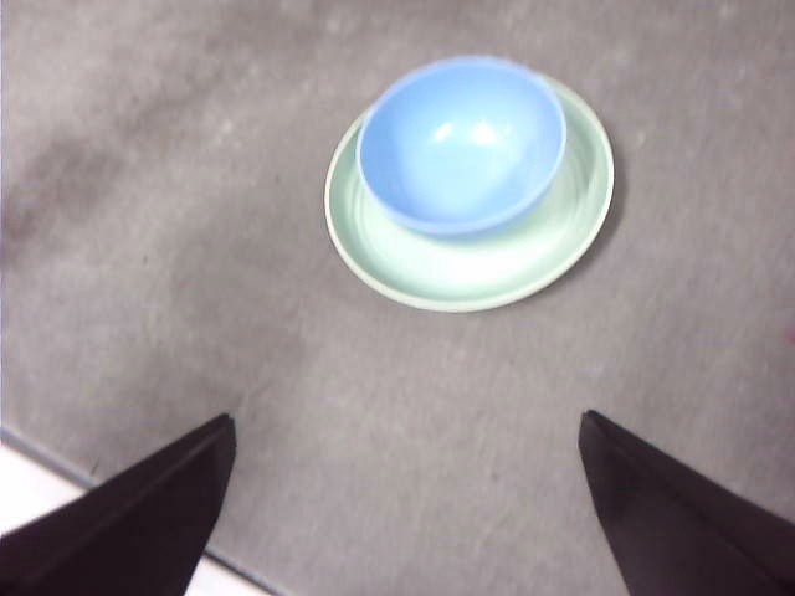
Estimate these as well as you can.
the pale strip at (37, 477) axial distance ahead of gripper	21.2cm
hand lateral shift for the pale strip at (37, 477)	left by 25.5cm
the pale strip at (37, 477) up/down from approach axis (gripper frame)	down by 18.4cm
